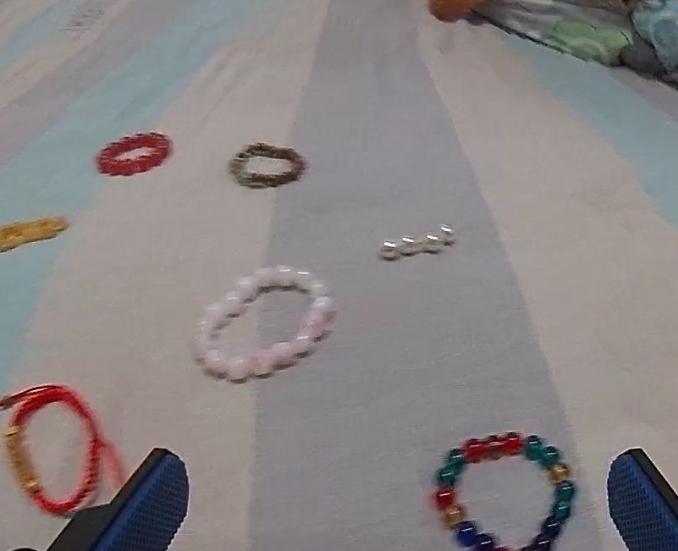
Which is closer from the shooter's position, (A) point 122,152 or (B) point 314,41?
(A) point 122,152

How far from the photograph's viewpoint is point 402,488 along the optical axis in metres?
0.205

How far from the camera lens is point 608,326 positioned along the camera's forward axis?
269mm

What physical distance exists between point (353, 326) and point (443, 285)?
2.37 inches

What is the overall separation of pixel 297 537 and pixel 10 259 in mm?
284

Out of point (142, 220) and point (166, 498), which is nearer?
point (166, 498)

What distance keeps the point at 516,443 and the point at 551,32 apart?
0.770 m

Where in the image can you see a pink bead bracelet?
(265, 335)

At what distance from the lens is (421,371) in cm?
25.2

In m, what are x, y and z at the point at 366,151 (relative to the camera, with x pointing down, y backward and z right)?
(-0.102, -0.423, 0.021)

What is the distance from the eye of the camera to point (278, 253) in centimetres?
31.9

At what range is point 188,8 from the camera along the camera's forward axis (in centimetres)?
89.6

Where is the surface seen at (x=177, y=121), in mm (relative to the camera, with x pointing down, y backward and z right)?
(-155, -493, -165)

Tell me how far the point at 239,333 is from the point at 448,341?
11.0 cm

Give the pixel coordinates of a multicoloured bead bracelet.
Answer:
(504, 502)

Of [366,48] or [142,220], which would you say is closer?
[142,220]

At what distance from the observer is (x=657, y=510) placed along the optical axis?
0.246 feet

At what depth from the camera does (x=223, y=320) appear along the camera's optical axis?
274mm

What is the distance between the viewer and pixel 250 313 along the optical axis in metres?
0.282
